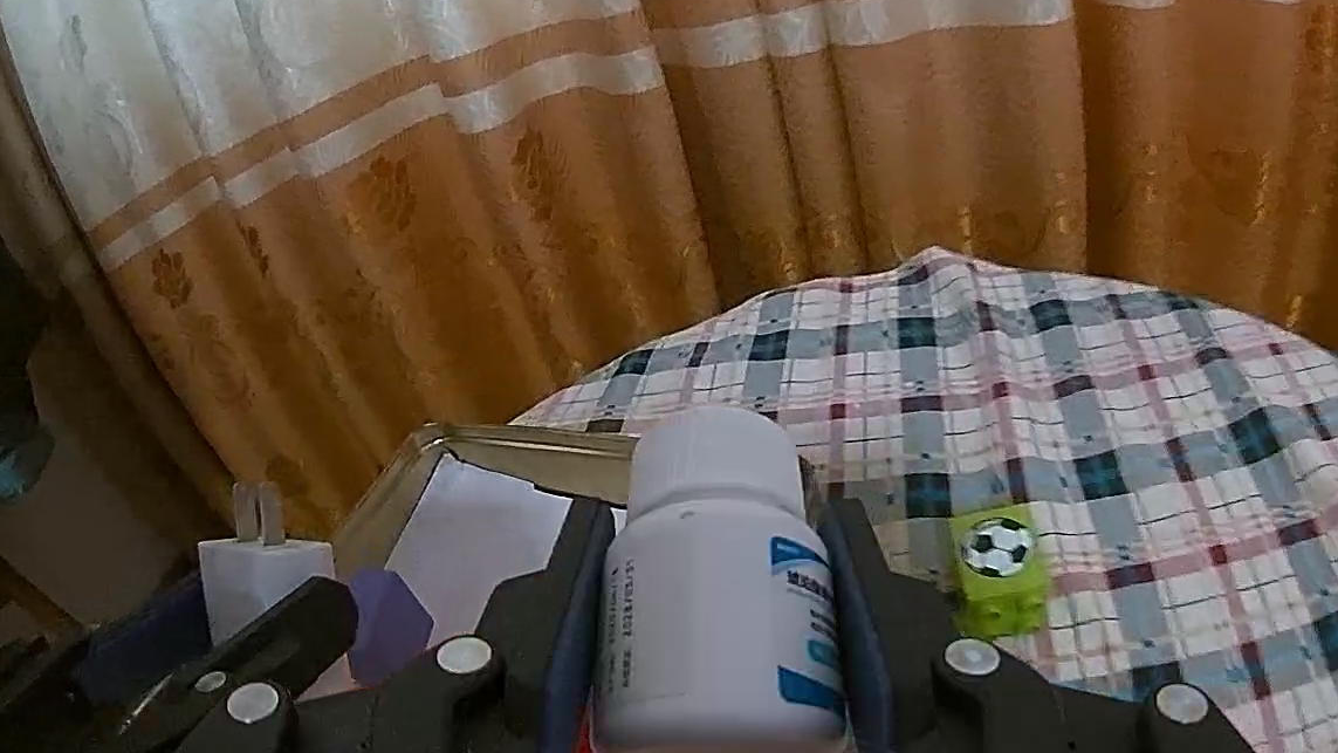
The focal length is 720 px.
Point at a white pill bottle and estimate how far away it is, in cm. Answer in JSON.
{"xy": [718, 685], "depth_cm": 8.0}
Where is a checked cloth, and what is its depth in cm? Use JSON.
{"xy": [1244, 517], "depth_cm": 23.3}
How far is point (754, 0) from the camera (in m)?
0.493
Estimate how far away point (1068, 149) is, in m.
0.475
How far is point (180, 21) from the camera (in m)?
0.539
